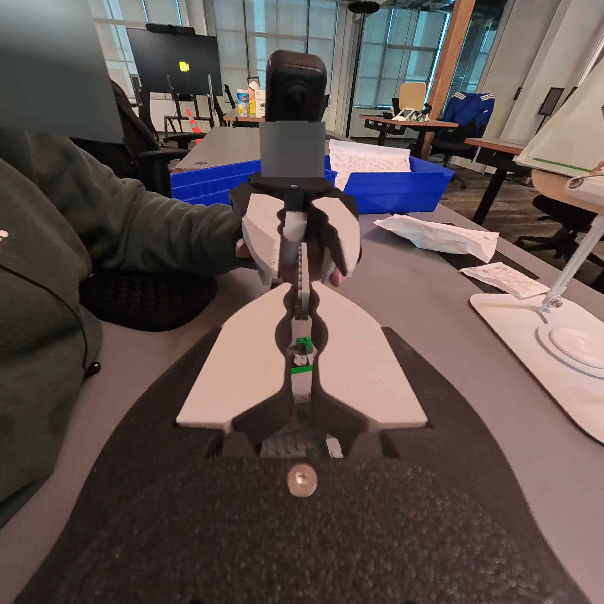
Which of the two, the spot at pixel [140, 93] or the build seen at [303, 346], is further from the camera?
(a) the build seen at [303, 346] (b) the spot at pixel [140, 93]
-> b
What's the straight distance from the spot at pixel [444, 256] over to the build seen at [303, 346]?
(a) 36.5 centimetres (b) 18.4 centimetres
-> a
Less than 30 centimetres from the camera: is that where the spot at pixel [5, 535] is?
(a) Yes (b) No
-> a
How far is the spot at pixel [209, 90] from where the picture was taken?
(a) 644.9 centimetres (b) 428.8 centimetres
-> b
